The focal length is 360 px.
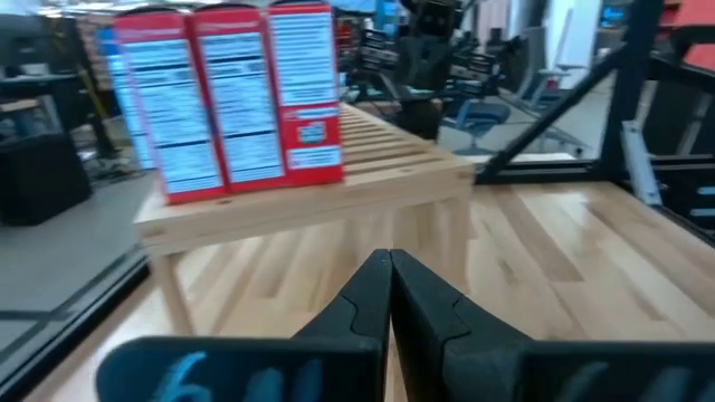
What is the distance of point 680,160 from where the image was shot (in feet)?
2.21

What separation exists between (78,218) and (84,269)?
91.2cm

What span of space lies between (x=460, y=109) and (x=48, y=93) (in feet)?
11.84

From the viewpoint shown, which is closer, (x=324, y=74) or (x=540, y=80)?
(x=324, y=74)

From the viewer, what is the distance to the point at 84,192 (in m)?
3.05

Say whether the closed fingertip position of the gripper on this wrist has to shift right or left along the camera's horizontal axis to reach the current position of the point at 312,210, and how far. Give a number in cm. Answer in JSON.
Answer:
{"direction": "left", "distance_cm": 4.6}

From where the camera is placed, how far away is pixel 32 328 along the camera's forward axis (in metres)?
1.65

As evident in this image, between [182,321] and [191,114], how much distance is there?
0.16 m

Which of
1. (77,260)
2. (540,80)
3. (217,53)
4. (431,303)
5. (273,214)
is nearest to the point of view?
(431,303)

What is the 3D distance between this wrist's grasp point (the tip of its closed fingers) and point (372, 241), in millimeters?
410

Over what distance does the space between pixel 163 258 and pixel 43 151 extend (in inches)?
132.75

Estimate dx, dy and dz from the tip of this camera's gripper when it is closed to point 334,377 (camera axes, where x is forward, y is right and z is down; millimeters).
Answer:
(-74, -13, -2)

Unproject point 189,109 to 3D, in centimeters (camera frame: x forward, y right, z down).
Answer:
(23.0, -10.9, -6.0)

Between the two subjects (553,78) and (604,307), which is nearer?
(604,307)

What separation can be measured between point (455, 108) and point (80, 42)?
12.195ft

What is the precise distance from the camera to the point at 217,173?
25.1 centimetres

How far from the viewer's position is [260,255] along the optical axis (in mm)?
501

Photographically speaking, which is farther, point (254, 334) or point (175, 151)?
point (254, 334)

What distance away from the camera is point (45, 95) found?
317.7 cm

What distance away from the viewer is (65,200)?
9.435ft

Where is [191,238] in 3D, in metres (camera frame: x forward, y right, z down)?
(0.251, -0.117, 0.024)

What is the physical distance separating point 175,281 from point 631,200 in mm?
664

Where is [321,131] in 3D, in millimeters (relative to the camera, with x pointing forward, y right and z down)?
(254, -27, -51)

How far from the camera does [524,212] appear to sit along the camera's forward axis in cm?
56.7

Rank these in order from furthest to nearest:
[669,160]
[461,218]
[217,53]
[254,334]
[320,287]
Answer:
1. [669,160]
2. [320,287]
3. [254,334]
4. [461,218]
5. [217,53]

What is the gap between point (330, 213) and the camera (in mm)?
275

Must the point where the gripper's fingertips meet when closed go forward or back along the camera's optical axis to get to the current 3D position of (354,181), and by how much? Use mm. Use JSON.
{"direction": "forward", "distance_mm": 167}
